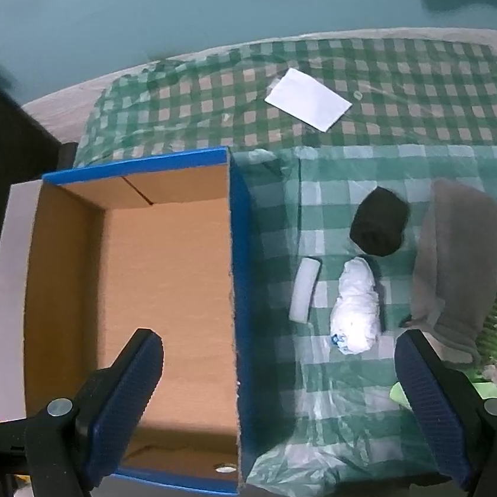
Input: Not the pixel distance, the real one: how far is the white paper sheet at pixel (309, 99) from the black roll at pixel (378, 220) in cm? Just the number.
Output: 57.0
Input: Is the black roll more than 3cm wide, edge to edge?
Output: yes
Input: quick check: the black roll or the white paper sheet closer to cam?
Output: black roll
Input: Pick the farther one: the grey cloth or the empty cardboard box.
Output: empty cardboard box
